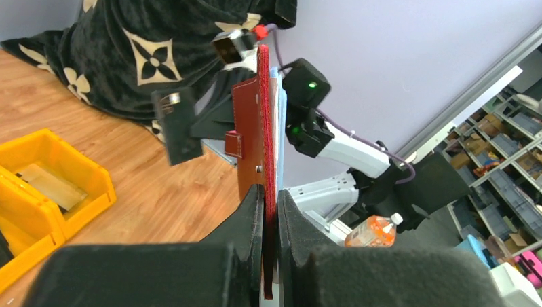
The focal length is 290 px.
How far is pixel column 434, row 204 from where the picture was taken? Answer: 233.9 cm.
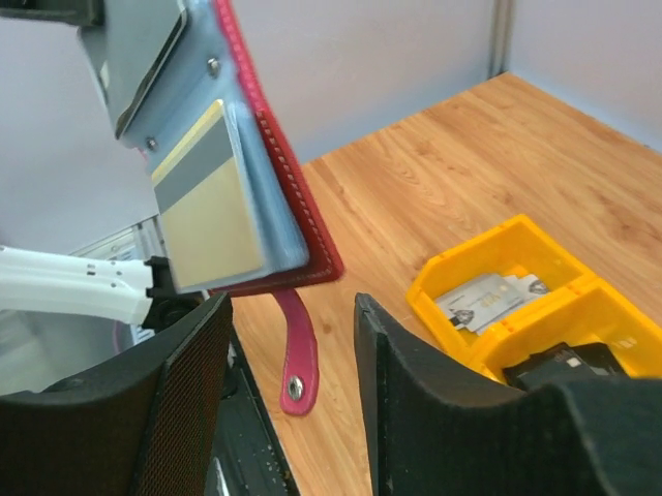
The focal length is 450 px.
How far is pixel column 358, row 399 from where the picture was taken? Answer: 53.8 cm.
